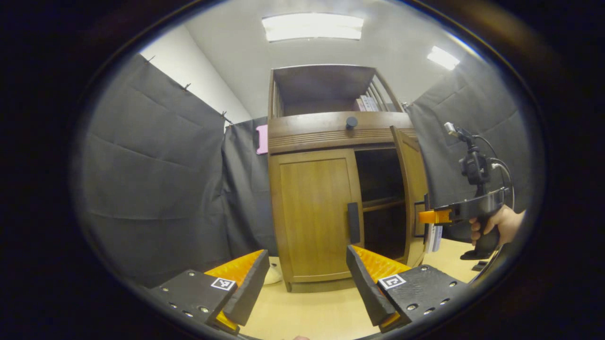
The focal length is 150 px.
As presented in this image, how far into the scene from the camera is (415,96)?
25.96 inches

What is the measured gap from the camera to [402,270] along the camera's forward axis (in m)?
0.063

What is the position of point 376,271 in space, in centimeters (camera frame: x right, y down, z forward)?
(5.2, 7.7, 7.3)

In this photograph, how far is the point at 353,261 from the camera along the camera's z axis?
3.96 inches

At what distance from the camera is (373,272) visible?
0.074 metres

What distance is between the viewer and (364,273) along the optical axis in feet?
0.245

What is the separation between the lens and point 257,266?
0.308 ft

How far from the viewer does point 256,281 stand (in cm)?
8.1

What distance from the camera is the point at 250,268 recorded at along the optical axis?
88mm

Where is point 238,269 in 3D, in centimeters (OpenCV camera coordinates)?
(-4.6, 8.1, 8.3)

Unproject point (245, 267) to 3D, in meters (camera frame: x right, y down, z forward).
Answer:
(-0.043, 0.081, 0.089)

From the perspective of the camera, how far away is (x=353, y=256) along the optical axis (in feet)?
0.348
